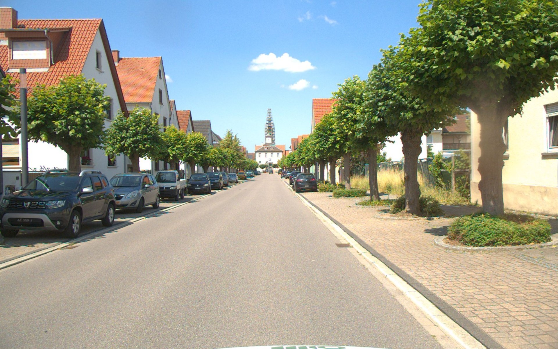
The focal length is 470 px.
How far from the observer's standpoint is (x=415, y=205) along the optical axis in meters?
14.5

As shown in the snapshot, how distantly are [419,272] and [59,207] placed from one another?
28.9 ft

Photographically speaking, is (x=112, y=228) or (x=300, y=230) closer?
(x=300, y=230)

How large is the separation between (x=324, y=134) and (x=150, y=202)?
34.3 feet

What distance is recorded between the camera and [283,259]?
844cm

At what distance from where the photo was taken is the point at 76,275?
745 cm

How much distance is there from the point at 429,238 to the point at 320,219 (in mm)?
5778

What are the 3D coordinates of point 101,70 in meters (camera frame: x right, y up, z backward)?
(-11.35, 5.99, -29.25)

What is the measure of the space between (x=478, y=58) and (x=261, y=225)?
26.1 ft

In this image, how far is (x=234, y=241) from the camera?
34.4ft

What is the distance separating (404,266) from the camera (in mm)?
7687

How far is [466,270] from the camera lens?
23.1ft

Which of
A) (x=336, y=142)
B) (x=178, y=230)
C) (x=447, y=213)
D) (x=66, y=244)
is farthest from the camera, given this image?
(x=336, y=142)

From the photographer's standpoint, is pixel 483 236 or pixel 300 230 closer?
pixel 483 236

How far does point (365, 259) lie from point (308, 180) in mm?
27789

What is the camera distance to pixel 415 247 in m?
9.26

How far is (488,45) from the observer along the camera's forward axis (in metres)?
7.38

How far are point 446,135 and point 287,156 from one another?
83.0ft

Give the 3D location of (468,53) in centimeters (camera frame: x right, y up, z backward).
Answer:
(301, 185, -767)

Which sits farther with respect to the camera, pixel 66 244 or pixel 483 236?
pixel 66 244

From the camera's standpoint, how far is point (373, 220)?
554 inches

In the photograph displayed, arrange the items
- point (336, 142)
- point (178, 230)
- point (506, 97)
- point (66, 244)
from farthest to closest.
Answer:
point (336, 142) > point (178, 230) > point (66, 244) > point (506, 97)

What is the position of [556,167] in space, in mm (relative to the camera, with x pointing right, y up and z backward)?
(7362, 112, -12674)
